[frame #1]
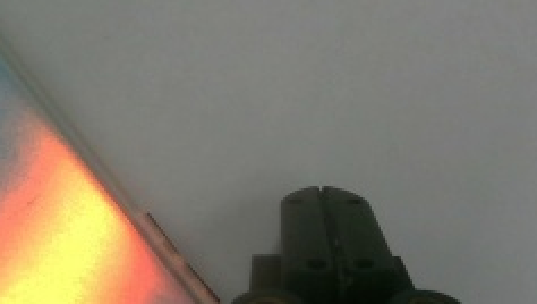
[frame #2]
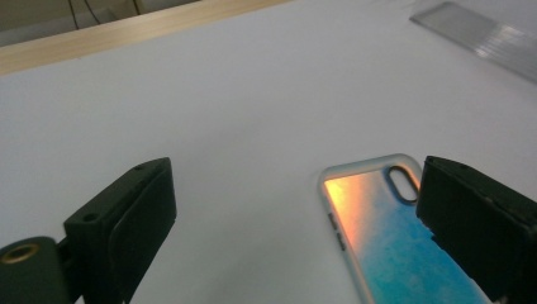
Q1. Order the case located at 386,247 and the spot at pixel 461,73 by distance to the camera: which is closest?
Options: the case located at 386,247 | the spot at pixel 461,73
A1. the case located at 386,247

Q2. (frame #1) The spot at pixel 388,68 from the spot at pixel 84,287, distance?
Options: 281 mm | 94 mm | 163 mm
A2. 94 mm

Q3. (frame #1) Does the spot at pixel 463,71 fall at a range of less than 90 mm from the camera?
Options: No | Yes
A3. No

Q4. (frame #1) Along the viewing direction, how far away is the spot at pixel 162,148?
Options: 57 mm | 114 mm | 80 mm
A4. 114 mm

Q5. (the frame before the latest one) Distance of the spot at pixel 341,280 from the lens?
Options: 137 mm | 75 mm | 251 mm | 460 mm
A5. 75 mm

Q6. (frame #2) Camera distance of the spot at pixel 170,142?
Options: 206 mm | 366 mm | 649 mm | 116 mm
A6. 206 mm

